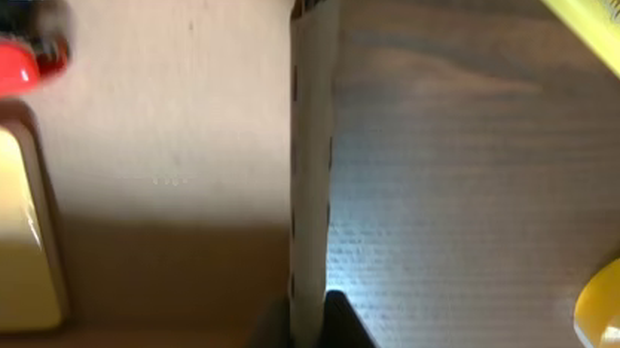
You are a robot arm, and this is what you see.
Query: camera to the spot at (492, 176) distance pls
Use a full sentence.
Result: The range from the camera to the spot at (492, 176) is 17.5 centimetres.
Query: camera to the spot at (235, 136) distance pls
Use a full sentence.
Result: The range from the camera to the spot at (235, 136) is 16.8 centimetres.
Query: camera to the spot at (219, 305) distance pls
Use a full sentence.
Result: The range from the camera to the spot at (219, 305) is 19.4 centimetres.
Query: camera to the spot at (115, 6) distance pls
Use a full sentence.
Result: The range from the camera to the spot at (115, 6) is 15.1 centimetres.
